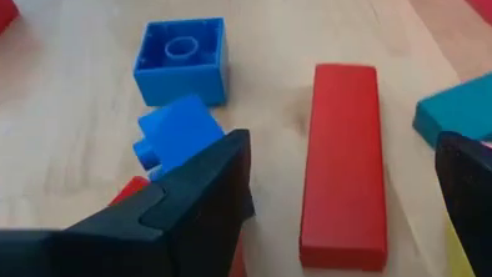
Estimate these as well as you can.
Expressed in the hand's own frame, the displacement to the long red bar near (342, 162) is 0.2 cm to the right, 1.2 cm down and 1.7 cm forward.
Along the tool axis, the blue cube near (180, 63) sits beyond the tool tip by 5.3 cm.
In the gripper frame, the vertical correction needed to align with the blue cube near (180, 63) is 1.0 cm up.
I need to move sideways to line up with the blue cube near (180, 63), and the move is 5.8 cm to the left.
